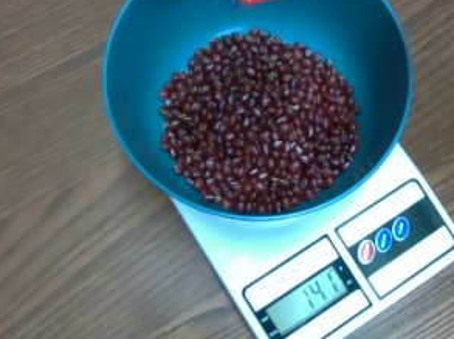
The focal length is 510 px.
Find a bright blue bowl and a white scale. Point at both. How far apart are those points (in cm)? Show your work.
Bright blue bowl: pixel (337, 17), depth ≈ 31.9 cm
White scale: pixel (316, 268), depth ≈ 32.9 cm
Offset across the image ≈ 16.1 cm
Depth offset = 32.9 - 31.9 = 1.0 cm
Total distance = sqrt(offset across the image^2 + depth offset^2) = sqrt(16.1^2 + 1.0^2) = 16.1 cm
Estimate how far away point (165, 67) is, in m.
0.32
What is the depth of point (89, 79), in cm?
37.7
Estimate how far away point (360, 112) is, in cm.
32.6
